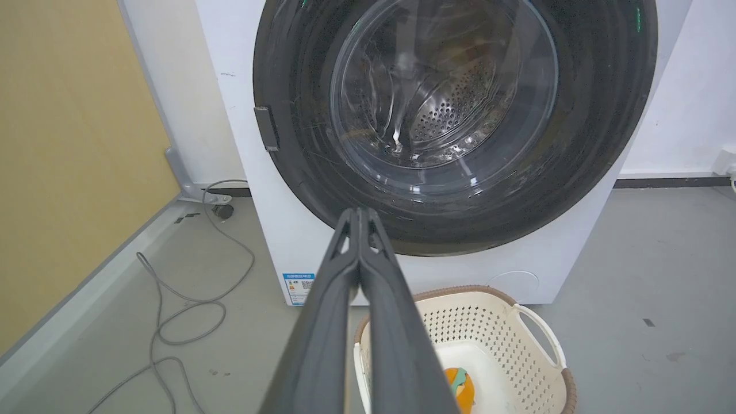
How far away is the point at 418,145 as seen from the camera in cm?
46.8

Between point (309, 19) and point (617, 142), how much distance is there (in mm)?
415

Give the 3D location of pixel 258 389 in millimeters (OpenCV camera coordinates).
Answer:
(-205, 366, 536)

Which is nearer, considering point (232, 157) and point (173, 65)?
point (173, 65)

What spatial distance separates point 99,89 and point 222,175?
444 mm

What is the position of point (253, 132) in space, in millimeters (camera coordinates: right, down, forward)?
(-164, -102, 416)

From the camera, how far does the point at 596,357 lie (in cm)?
53.8

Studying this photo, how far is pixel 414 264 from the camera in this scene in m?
0.56

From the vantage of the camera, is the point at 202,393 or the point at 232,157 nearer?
the point at 202,393

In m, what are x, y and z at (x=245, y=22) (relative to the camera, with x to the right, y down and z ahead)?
(-0.145, -0.219, 0.337)

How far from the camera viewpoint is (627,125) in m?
0.34

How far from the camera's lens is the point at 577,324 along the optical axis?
601 mm

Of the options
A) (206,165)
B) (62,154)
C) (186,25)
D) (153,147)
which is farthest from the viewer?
(206,165)

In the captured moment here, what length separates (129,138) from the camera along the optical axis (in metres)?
0.82

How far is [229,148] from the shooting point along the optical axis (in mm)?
1010

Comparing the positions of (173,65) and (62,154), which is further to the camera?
(173,65)

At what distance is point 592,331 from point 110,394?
1022mm

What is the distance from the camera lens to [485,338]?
55.3cm

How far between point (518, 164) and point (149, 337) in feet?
2.84

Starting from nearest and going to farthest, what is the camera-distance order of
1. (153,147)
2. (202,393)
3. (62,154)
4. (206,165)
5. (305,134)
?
(305,134)
(202,393)
(62,154)
(153,147)
(206,165)

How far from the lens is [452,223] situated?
462mm

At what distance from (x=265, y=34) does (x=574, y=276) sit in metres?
0.85

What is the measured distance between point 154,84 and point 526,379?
1252 mm
